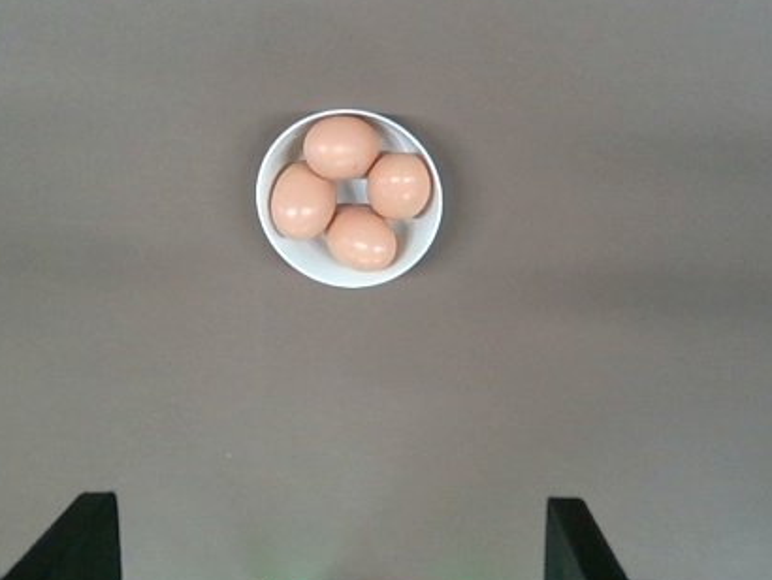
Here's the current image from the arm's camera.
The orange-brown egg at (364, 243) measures 0.048 metres across.
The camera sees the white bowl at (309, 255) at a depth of 0.485 metres.
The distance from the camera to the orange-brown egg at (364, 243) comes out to 0.467 metres.
